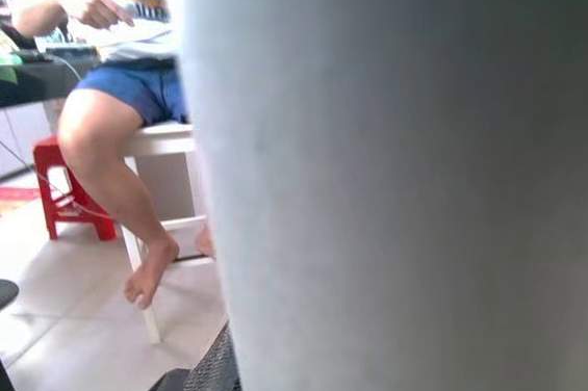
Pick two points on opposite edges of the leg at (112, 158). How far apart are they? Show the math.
True size ≈ 47.0 cm
Endpoints: (81, 89), (163, 272)
Apparent size = sqrt((163 - 81)^2 + (272 - 89)^2) = 201 px
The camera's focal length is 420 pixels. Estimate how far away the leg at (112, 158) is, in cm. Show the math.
Depth = focal length * true size / apparent size = 420 * 47.0 / 201 = 98.2 cm
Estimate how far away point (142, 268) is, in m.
1.081
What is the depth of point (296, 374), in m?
0.059
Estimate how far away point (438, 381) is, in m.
0.055
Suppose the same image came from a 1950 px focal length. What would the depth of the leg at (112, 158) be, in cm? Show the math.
Depth = focal length * true size / apparent size = 1950 * 47.0 / 201 = 456.0 cm
